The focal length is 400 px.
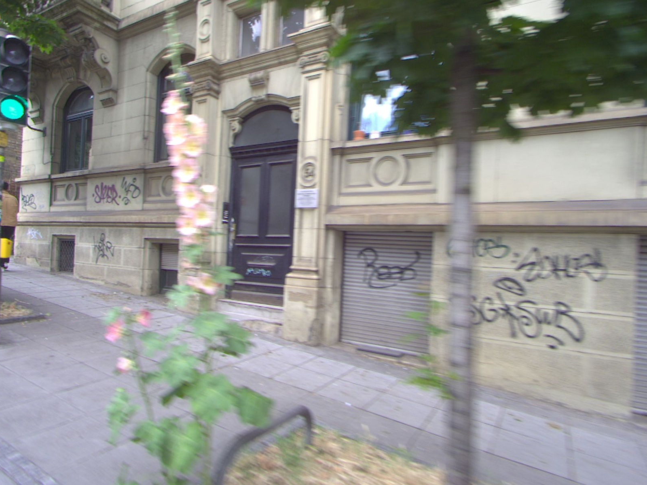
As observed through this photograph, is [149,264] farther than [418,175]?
Yes

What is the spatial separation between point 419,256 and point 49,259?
8315 millimetres

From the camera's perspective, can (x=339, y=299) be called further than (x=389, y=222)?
Yes

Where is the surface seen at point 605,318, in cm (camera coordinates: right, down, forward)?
(269, 70, 390)

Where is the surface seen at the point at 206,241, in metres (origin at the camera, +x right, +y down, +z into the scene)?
(-0.53, 0.00, 1.79)

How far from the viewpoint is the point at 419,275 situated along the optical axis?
16.7ft

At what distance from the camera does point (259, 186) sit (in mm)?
7241

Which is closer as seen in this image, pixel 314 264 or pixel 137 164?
pixel 314 264

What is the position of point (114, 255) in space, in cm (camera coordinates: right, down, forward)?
(-407, 24, 761)

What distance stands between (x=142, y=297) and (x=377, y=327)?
173 inches

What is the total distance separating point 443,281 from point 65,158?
9.02 metres

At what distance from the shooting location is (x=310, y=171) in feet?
17.8

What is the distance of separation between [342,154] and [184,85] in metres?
3.85

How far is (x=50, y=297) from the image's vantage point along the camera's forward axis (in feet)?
20.9

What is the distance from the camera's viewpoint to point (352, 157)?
5351 mm

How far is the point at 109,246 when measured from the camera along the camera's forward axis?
7701 mm

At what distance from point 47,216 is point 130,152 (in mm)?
3064

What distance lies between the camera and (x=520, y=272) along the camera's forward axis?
426cm

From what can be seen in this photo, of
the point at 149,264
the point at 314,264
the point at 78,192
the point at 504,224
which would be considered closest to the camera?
the point at 504,224

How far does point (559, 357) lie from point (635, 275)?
39.4 inches

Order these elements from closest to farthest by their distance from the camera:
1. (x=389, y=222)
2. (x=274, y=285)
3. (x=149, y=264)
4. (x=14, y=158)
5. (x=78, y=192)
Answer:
(x=389, y=222), (x=274, y=285), (x=149, y=264), (x=78, y=192), (x=14, y=158)

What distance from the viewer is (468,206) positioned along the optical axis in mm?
1729

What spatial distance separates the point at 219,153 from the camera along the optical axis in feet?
21.2
